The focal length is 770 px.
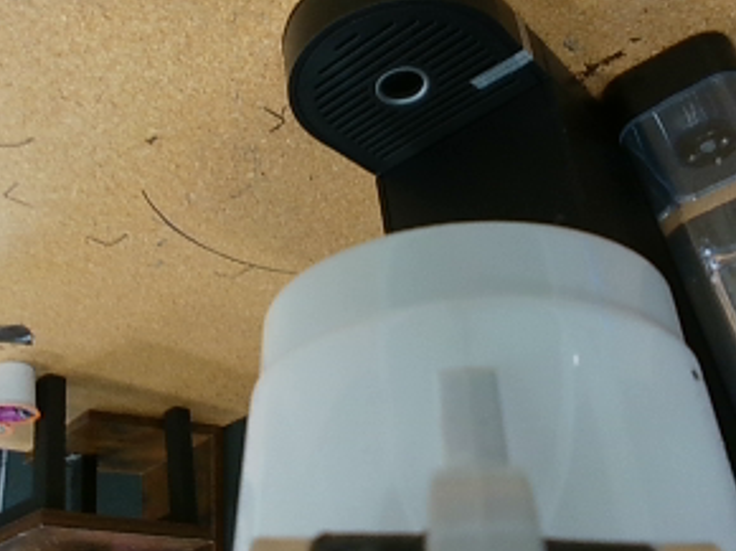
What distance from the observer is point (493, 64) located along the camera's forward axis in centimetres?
39.1

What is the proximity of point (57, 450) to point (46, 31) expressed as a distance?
44.3 cm

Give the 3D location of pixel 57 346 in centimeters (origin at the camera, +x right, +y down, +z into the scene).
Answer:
(-27.0, 6.2, 69.0)

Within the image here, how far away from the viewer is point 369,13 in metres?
0.352

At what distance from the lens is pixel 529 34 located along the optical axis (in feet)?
1.314

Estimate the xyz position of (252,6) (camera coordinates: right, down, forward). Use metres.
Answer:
(-0.056, -0.131, 0.380)

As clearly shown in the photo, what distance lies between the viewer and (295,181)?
1.680 feet

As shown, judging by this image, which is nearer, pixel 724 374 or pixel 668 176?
pixel 724 374

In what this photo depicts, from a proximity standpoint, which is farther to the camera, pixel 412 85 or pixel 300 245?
pixel 300 245

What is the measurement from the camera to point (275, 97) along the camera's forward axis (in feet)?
1.440

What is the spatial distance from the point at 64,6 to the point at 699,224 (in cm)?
33.6

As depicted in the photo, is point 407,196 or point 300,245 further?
point 300,245

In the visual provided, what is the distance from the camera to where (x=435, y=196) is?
16.94 inches

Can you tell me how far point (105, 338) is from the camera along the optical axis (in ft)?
2.257

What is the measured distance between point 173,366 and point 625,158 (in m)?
0.485

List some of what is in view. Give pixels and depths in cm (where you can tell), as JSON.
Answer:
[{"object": "small pod", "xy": [6, 404], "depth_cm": 68.2}, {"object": "cup", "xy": [470, 397]}, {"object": "keurig machine", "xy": [496, 118], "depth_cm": 41.9}]

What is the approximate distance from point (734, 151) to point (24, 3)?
362 mm

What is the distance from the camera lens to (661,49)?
1.441 feet
